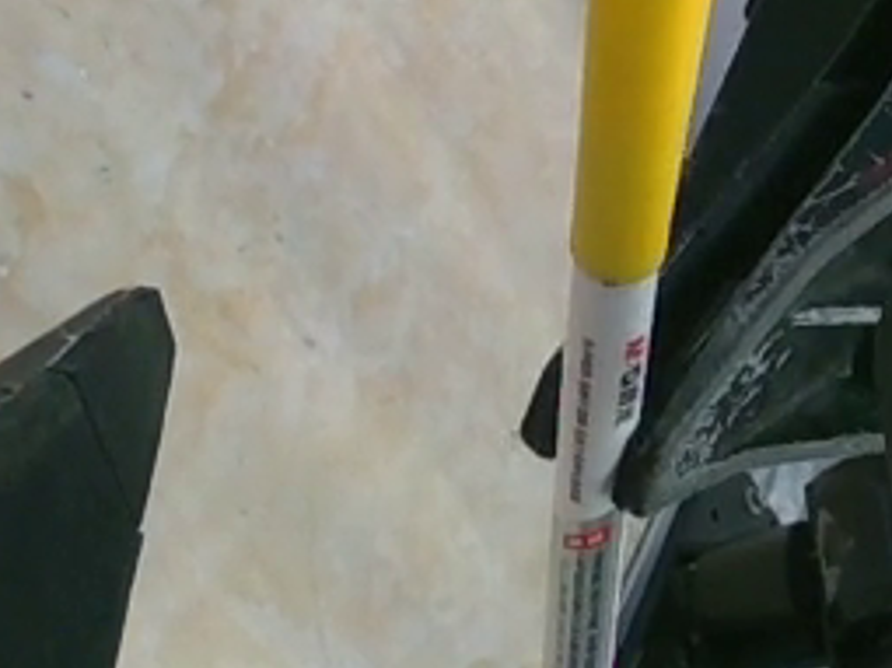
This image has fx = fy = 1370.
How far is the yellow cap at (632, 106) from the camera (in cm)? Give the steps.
Actual size: about 1.1 cm
Edges: (581, 97), (691, 117)
Size in the image = sqrt((691 - 581)^2 + (117 - 97)^2) = 112 px
Distance from the camera = focal length * actual size / size in the image = 1370 * 1.1 / 112 = 13.5 cm
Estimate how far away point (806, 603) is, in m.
0.563
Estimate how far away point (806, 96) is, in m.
0.204
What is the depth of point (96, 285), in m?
0.429
